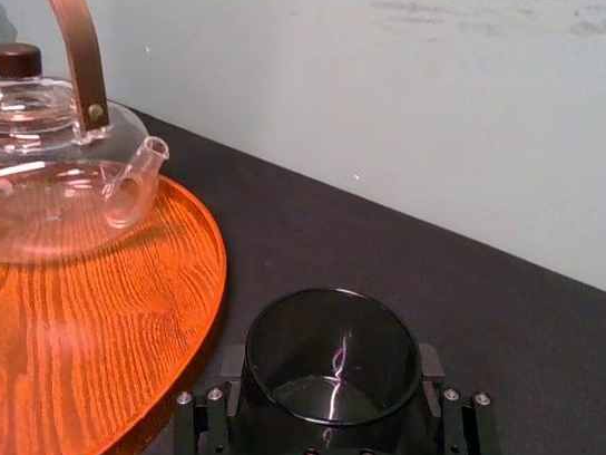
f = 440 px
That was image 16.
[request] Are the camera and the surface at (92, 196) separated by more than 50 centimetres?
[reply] No
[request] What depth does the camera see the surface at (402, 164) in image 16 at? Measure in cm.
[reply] 38.2 centimetres
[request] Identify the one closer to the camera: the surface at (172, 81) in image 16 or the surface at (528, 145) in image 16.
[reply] The surface at (528, 145) in image 16
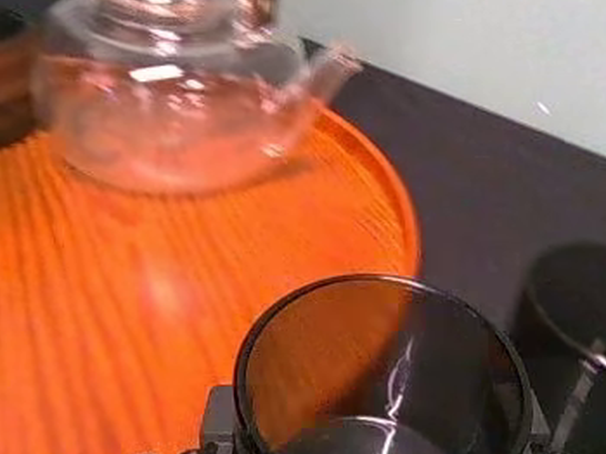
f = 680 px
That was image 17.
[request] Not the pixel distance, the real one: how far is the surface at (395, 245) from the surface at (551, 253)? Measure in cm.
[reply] 9.7 centimetres
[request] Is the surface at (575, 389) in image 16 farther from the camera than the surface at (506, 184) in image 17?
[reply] No
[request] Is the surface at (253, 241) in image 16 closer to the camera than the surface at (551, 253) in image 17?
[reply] No
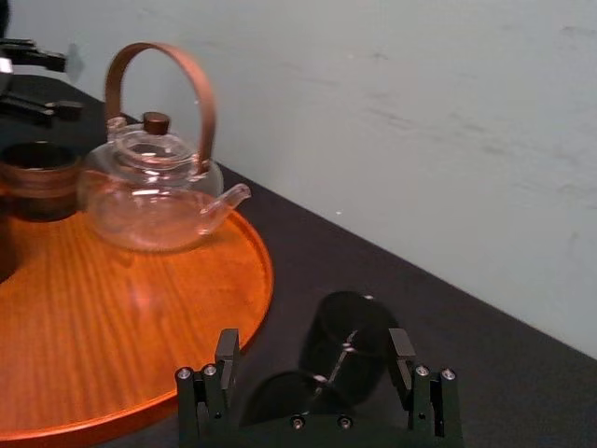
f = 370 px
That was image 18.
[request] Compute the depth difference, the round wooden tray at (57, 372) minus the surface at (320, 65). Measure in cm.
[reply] -23.2 centimetres
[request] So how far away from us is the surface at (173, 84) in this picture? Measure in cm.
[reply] 61.9 centimetres
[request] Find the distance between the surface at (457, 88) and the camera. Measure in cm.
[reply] 40.1 centimetres
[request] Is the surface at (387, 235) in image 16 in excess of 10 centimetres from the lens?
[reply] Yes
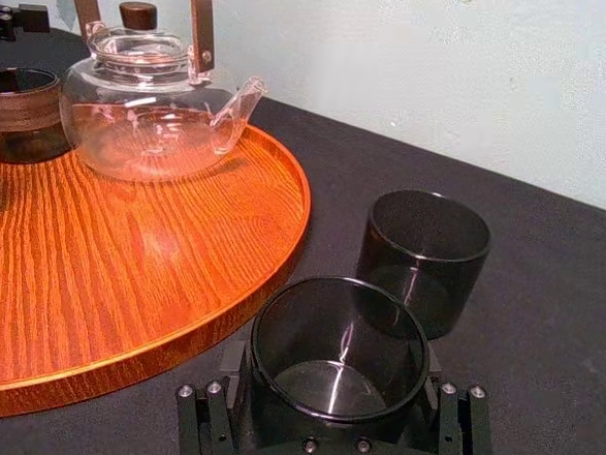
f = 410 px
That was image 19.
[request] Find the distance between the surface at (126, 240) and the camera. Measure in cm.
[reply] 27.3 centimetres
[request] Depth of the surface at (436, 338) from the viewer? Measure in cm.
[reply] 22.4 centimetres
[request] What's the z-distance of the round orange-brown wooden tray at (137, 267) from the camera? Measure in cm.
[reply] 25.3 centimetres
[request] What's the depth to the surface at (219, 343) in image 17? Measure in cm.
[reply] 27.4 centimetres
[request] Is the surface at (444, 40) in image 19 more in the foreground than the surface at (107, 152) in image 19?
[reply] No
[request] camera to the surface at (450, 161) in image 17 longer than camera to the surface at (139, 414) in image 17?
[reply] Yes
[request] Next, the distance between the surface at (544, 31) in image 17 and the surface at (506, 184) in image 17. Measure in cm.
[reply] 12.1 centimetres
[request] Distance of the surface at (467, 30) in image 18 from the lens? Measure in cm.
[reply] 37.9 centimetres
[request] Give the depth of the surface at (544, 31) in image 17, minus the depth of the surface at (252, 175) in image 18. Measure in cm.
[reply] -15.0 centimetres
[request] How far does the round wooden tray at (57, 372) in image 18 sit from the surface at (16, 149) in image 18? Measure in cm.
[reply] 25.4 centimetres
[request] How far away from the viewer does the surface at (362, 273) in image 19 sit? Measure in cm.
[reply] 23.1 centimetres
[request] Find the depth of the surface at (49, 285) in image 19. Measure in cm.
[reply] 23.5 centimetres
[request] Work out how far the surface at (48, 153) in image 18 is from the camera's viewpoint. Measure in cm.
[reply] 39.1 centimetres
